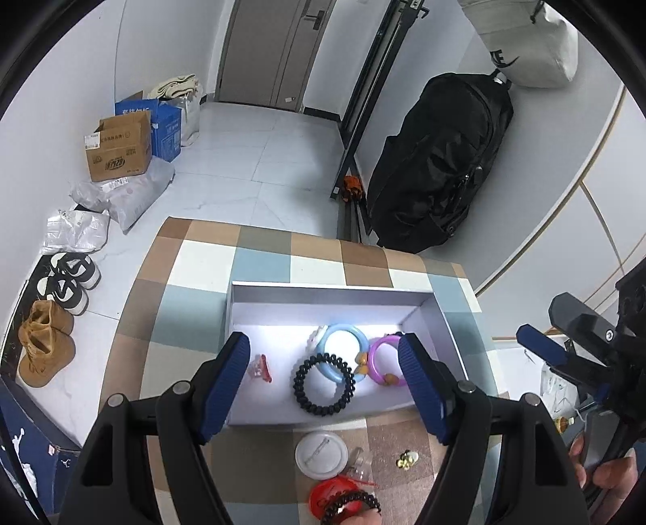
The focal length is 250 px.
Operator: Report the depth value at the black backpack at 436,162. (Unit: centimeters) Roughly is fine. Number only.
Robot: 39
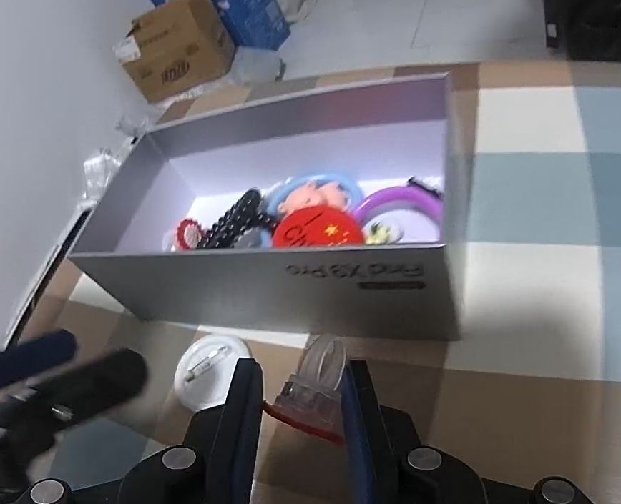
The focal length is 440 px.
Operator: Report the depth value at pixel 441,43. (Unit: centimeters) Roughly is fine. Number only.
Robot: 106
